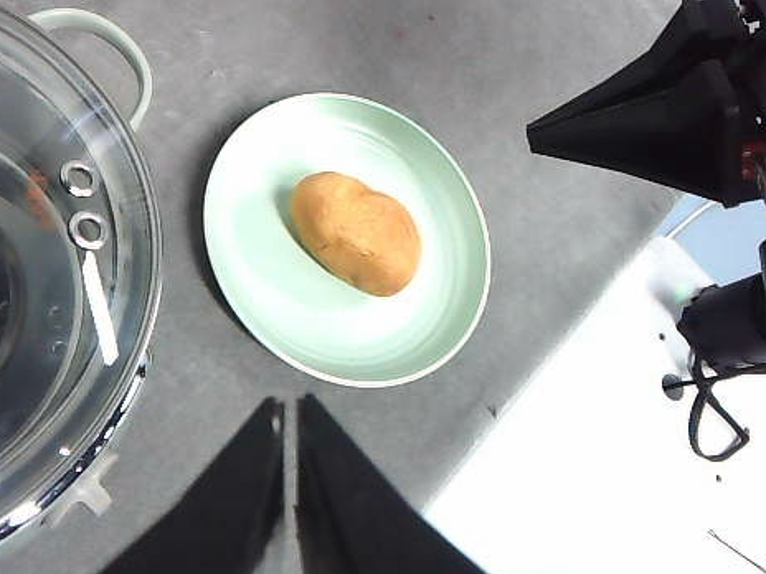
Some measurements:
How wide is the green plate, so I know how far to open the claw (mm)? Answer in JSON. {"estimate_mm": 207}
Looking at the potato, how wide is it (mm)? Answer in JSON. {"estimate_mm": 60}
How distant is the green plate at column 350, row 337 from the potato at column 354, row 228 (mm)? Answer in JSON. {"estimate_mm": 73}
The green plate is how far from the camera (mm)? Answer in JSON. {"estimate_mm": 489}
